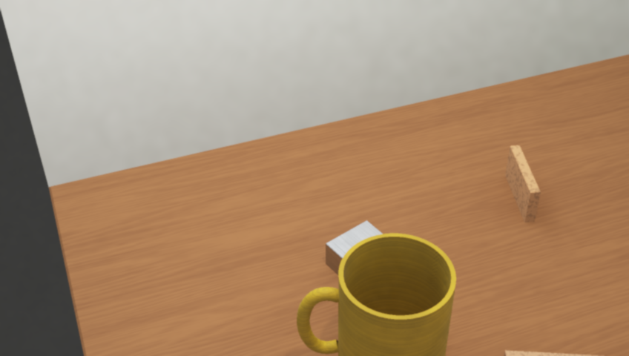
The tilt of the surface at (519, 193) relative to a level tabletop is 90 deg.
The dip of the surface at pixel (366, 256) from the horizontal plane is 90 deg.
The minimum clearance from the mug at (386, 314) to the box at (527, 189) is 16.7 cm.
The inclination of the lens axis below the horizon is 41 deg.
